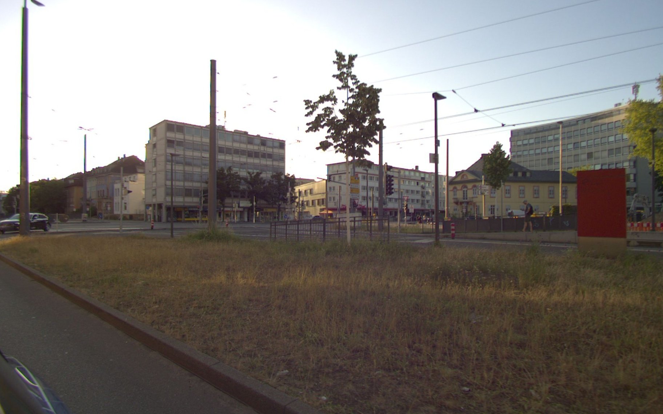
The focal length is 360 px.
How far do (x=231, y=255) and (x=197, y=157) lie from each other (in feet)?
224

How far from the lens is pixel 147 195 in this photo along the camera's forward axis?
7714 cm

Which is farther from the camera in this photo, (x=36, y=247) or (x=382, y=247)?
(x=36, y=247)

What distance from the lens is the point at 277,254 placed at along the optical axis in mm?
11162

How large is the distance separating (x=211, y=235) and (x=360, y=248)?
8437mm

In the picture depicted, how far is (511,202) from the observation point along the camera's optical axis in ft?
261

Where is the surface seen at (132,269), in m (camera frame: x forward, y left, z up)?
(9.32, 5.15, -1.56)

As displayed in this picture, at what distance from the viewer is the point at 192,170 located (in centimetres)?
7406

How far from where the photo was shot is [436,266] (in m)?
8.06

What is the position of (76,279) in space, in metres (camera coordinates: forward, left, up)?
(7.43, 5.26, -1.46)

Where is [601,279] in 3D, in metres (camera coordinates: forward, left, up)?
(6.28, -4.61, -1.21)

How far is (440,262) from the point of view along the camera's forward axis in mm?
7935

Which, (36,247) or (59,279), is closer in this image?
(59,279)

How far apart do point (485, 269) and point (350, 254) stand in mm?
3620

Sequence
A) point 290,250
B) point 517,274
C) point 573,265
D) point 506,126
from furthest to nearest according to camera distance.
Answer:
1. point 506,126
2. point 290,250
3. point 573,265
4. point 517,274

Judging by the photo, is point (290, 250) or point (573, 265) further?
point (290, 250)

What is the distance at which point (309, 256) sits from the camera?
994 centimetres

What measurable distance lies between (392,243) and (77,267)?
8.64 metres

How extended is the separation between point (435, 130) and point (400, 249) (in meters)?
3.66

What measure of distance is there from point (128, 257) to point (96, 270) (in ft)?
7.90

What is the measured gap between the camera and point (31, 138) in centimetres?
2180

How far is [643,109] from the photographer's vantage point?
54937 mm

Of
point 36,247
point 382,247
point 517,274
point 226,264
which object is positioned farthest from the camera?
point 36,247
